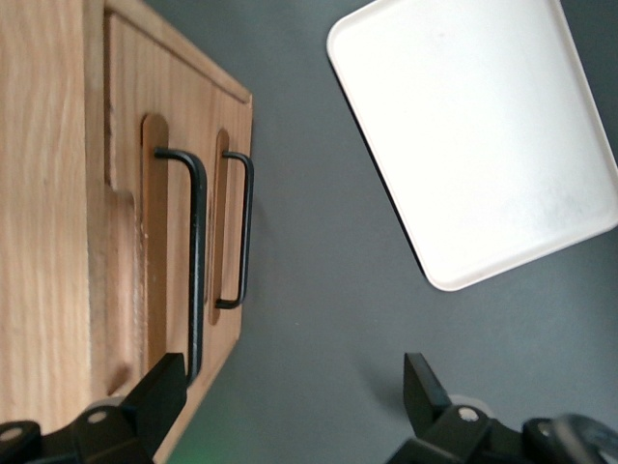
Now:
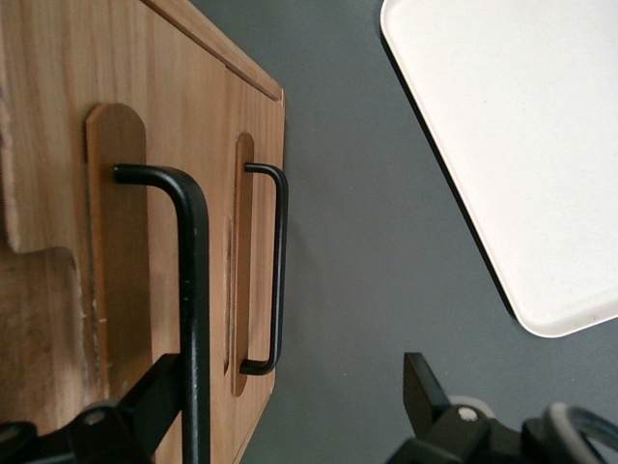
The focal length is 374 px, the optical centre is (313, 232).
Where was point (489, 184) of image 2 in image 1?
[407, 173]
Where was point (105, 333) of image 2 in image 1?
[147, 244]
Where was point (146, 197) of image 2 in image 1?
[167, 169]
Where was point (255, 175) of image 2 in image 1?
[229, 160]
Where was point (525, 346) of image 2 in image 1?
[434, 298]
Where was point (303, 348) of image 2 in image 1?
[264, 303]
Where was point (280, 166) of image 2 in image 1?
[248, 155]
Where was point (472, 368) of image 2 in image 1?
[395, 316]
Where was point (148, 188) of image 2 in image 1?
[169, 163]
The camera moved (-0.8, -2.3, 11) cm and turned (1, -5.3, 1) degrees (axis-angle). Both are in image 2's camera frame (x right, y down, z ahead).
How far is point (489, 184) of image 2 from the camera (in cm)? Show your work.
Match in image 1: (407, 173)
Lens distortion: small
Without the rotation = (407, 173) rotated by (-1, 5.3, -1) degrees = (443, 176)
Parallax in x = 443 - 489 = -46 px
Pixels from centre = 443 - 313 = 130 px
Depth = (focal length * move right - pixels from centre * move ahead) / parallax = (374 * (-0.8) - 130 * 11) / (-46) = (-299.2 - 1430) / (-46) = -1729.2 / (-46) = 37.6 cm
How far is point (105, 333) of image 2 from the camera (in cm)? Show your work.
Match in image 1: (147, 244)
Lens distortion: small
Without the rotation = (147, 244) rotated by (-1, 5.3, -1) degrees = (187, 253)
Parallax in x = 187 - 105 = 82 px
Pixels from centre = 187 - 313 = -126 px
Depth = (focal length * move right - pixels from centre * move ahead) / parallax = (374 * (-0.8) - (-126) * 11) / 82 = (-299.2 - (-1386)) / 82 = 1086.8 / 82 = 13.3 cm
